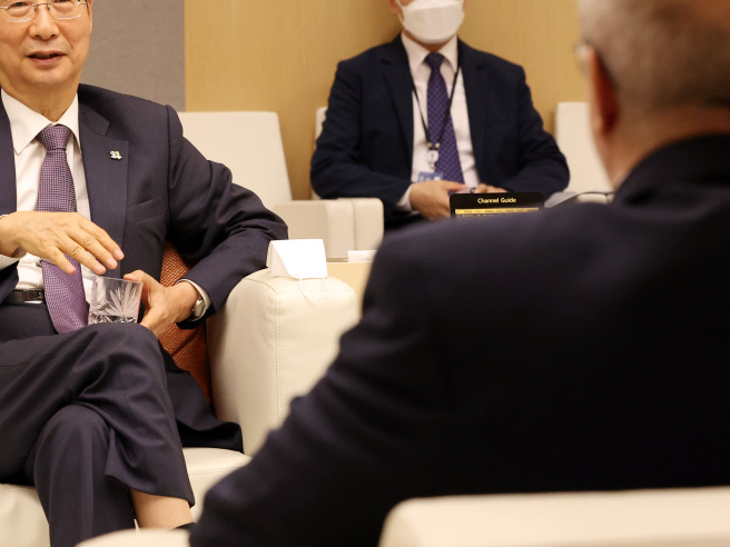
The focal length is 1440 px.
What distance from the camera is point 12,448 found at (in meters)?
2.56

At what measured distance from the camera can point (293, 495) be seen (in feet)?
3.46

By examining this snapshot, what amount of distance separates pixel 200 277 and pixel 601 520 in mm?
2109

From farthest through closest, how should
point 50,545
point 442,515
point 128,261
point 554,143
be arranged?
point 554,143
point 128,261
point 50,545
point 442,515

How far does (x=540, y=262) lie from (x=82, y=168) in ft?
7.17

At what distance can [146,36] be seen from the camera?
18.3 feet

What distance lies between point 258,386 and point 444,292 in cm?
180

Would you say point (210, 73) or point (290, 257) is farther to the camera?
point (210, 73)

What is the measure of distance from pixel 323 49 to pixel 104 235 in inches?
133

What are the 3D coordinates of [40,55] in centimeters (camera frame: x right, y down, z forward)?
(-68, -46, 299)

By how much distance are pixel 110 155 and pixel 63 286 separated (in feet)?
1.02

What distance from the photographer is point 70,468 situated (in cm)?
245

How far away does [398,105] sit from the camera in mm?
5415

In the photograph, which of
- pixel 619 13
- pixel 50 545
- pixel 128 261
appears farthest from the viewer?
pixel 128 261

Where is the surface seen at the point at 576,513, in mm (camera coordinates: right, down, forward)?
(128, 145, 871)

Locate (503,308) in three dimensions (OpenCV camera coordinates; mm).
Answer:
(92, 23, 959)

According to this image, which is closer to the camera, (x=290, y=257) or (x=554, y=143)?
(x=290, y=257)

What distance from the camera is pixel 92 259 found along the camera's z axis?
2592mm

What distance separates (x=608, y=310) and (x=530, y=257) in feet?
0.21

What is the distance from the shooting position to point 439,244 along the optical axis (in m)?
0.98

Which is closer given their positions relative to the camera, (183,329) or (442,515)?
(442,515)

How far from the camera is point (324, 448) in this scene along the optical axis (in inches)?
40.3

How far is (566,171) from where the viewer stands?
549 centimetres
